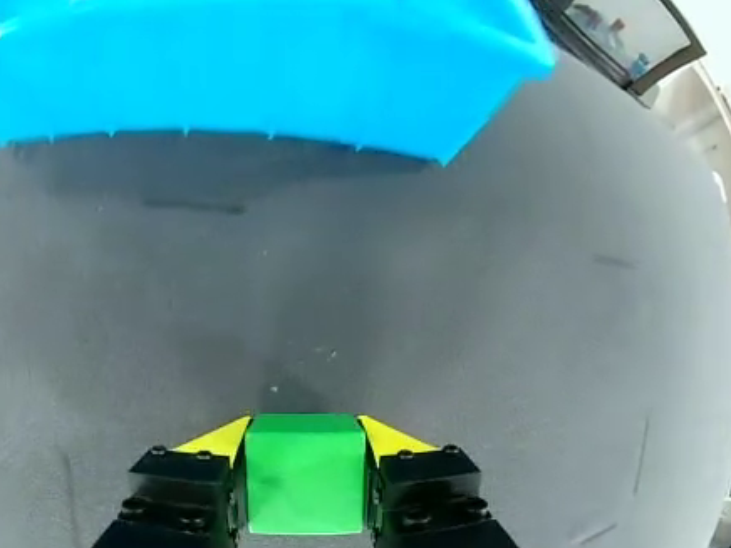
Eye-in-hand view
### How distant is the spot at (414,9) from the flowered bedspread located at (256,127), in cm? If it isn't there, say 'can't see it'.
can't see it

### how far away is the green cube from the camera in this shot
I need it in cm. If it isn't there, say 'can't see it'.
8.1 cm

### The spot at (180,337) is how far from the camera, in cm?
10.1 cm

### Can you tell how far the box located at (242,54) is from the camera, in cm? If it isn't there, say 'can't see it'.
8.2 cm

